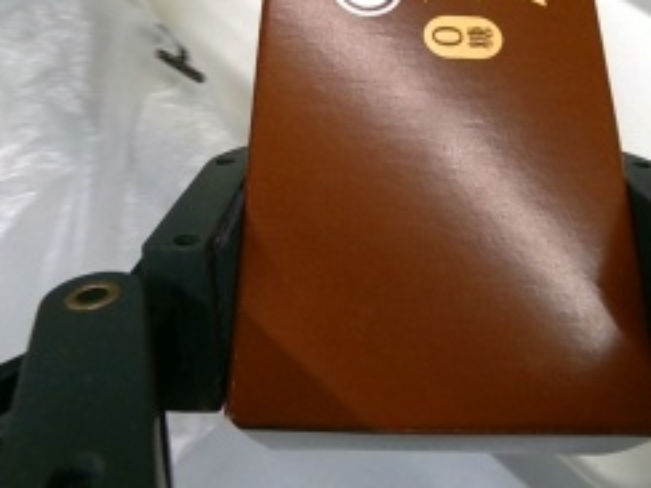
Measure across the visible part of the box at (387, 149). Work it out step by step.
True span ≈ 5.7 cm
Edges: (252, 149), (617, 149)
Span in the image = 617 - 252 = 365 px
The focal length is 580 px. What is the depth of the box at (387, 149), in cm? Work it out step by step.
Distance from the camera = focal length * true span / span in the image = 580 * 5.7 / 365 = 9.1 cm
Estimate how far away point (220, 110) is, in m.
0.237
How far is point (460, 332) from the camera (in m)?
0.080
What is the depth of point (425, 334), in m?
0.080
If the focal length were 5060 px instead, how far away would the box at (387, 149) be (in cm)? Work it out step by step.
Distance from the camera = focal length * true span / span in the image = 5060 * 5.7 / 365 = 79.0 cm
